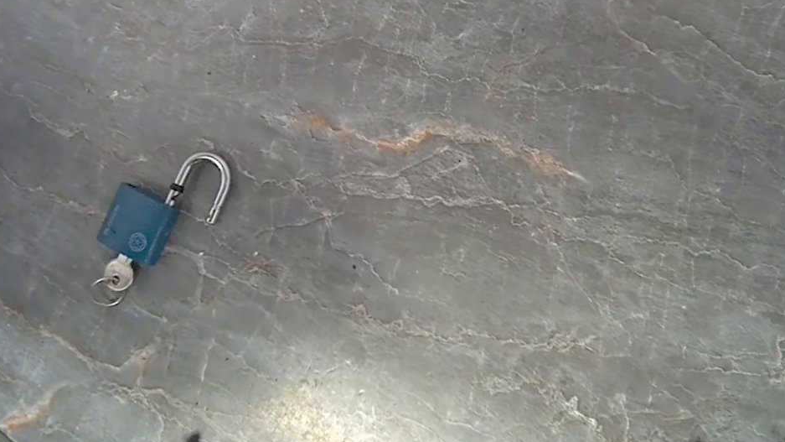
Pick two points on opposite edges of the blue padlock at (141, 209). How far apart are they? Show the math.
Actual size ≈ 4.1 cm
Edge pixels: (121, 185), (167, 239)
Size in the image = √((167 - 121)² + (239 - 185)²) = 71 px
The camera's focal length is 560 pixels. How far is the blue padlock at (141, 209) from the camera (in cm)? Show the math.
Depth = focal length × actual size / size in the image = 560 × 4.1 / 71 = 32.3 cm
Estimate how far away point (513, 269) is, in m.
0.32
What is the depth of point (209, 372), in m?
0.33
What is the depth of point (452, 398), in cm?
31.2
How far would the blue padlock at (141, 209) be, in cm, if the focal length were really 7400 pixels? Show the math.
Depth = focal length × actual size / size in the image = 7400 × 4.1 / 71 = 427.3 cm
